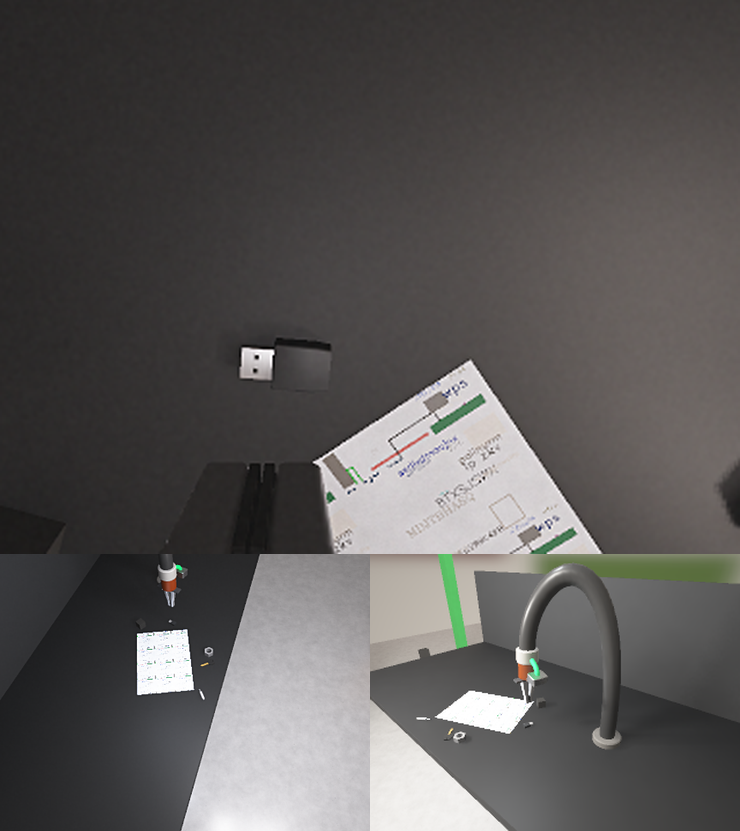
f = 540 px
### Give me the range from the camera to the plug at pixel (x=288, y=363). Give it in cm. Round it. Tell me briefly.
The camera is 19 centimetres from the plug at pixel (x=288, y=363).

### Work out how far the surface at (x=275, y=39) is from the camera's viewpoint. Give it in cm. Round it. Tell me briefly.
Depth: 18 centimetres.

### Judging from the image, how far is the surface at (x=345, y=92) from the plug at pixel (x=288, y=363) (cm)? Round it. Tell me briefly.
The distance is about 10 centimetres.

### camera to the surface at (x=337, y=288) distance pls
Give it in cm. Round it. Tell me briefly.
Maybe 20 centimetres.

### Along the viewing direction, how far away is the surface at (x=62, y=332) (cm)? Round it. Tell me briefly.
The camera is 19 centimetres from the surface at (x=62, y=332).

